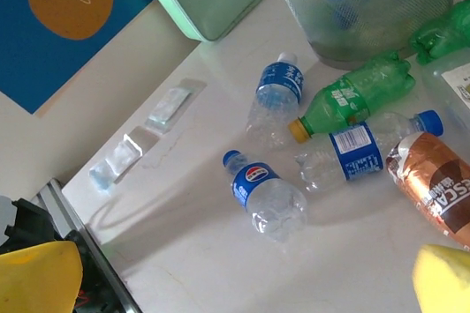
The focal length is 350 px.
Prompt: Is the gripper's left side, from the camera's view, the side facing the yellow cap at 295,127?
Response: No

Prompt: If a tool sits on the left side of the yellow cap at 295,127 in the camera's view and pushes it sideways, will the yellow cap at 295,127 move away from the gripper?
Response: Yes

Prompt: Suppose a fan blew on the green bottle at 344,103 from the side that faces the centre of the picture. Which way would it get pushed, left or right?
Response: Right

Prompt: Would the green bottle at 344,103 mostly fit inside a crop of the image's left half?
Response: No

